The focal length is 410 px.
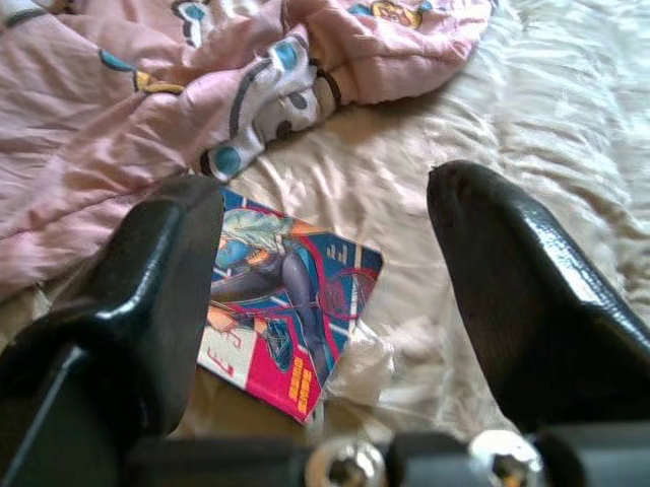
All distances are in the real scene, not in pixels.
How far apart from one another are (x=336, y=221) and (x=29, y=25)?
1.123 feet

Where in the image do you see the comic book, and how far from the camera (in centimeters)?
[287,316], 32.6 centimeters

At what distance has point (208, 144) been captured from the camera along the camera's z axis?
1.284 ft

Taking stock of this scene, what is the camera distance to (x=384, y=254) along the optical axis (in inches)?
14.70

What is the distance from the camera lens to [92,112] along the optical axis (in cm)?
39.8

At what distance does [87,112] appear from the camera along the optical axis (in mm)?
397

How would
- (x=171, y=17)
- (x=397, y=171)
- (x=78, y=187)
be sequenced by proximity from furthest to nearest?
(x=171, y=17) > (x=397, y=171) > (x=78, y=187)

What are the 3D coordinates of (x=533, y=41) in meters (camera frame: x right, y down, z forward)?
(0.318, -0.292, 0.600)

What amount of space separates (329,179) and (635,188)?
33.6 centimetres

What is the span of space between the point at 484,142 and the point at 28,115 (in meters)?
0.47

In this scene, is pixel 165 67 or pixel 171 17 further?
pixel 171 17

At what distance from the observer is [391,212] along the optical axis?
1.315ft

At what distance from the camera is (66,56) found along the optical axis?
39.0 cm

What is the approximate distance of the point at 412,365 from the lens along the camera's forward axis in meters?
0.32

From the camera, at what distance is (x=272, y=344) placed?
313 millimetres

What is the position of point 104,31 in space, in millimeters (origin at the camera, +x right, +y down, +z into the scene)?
(-236, -226, 447)

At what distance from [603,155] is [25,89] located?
1.998 ft

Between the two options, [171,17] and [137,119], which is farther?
[171,17]
